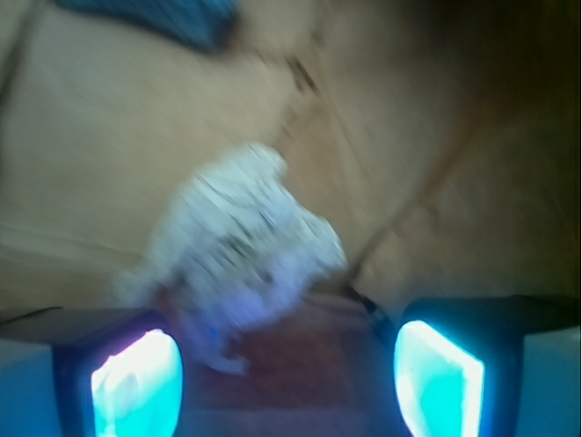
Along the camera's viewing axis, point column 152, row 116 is 4.2 in out.
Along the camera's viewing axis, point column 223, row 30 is 4.1 in out.
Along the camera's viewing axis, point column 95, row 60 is 4.0 in out.
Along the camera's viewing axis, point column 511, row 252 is 4.7 in out.
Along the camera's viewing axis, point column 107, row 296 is 4.4 in out.
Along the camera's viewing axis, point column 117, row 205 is 4.4 in out.
